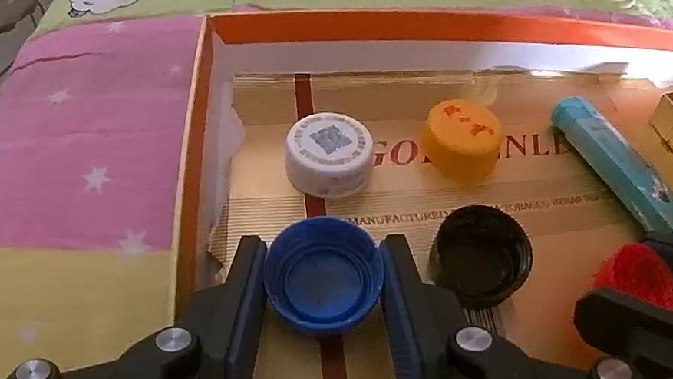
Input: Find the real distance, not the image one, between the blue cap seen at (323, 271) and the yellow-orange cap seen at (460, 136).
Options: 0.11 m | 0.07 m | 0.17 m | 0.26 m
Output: 0.07 m
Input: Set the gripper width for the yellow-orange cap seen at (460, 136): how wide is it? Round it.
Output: 0.03 m
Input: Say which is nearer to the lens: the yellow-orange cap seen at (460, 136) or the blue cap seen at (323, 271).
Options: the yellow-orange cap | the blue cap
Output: the blue cap
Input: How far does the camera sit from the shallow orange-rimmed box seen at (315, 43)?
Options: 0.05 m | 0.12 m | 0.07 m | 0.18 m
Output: 0.18 m
